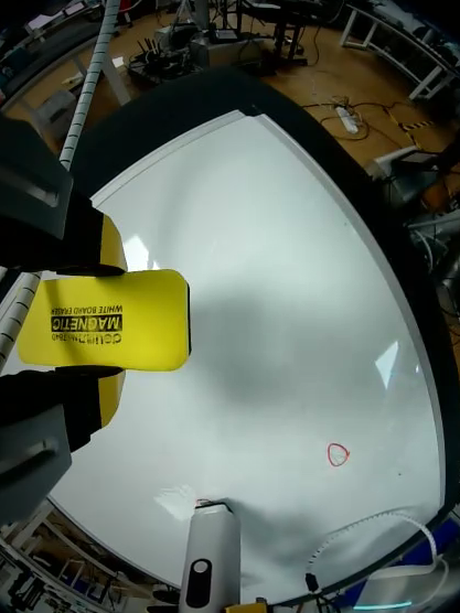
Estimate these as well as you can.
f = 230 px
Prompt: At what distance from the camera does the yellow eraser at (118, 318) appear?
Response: Approximately 9.4 centimeters

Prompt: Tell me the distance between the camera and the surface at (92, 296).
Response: Approximately 9.3 centimeters

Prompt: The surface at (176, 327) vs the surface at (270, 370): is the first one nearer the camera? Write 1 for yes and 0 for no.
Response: 1

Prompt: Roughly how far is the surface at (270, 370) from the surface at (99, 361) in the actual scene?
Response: Approximately 14.9 centimeters

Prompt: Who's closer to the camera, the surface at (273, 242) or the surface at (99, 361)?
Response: The surface at (99, 361)

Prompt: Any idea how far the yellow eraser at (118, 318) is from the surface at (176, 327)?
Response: Approximately 2.7 centimeters

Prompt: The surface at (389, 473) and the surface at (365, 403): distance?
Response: Approximately 14.5 centimeters

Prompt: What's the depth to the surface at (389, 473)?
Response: Approximately 20.0 centimeters

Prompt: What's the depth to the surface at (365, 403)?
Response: Approximately 20.1 centimeters

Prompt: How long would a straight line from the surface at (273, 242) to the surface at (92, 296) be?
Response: Approximately 15.8 centimeters

